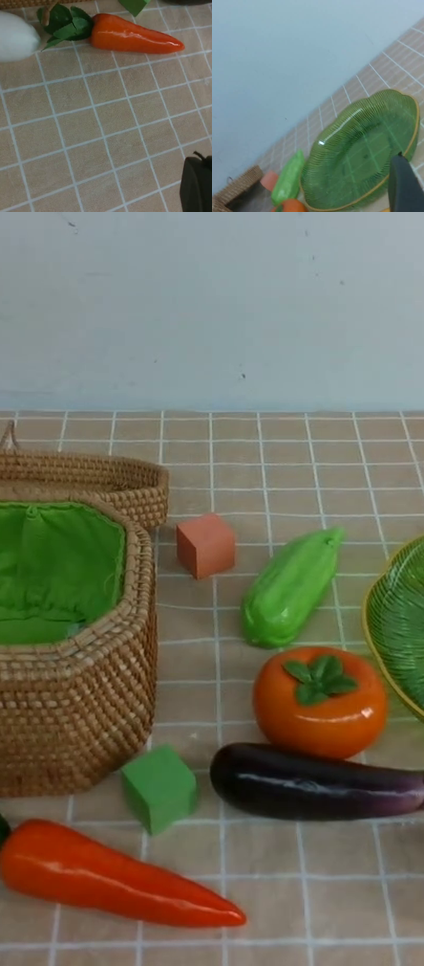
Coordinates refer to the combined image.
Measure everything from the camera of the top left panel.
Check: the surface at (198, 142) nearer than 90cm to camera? Yes
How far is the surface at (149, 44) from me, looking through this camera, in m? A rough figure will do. 0.35m
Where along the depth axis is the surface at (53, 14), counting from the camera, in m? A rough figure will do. 0.31m
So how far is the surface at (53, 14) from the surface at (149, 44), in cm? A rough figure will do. 12cm
